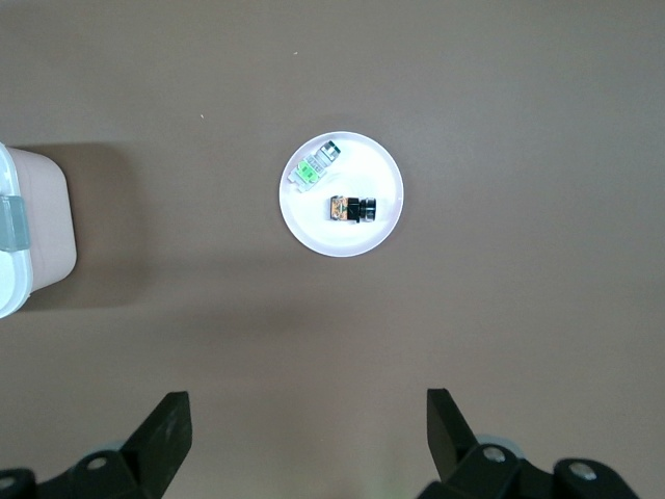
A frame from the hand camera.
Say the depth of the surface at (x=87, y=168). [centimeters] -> Close to 61.7 centimeters.
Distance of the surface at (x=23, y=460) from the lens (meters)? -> Somewhere near 0.687 meters.
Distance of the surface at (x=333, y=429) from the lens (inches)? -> Approximately 26.3 inches.
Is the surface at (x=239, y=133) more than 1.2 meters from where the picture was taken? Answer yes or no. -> no
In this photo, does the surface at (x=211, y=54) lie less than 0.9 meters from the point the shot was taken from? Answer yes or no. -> yes
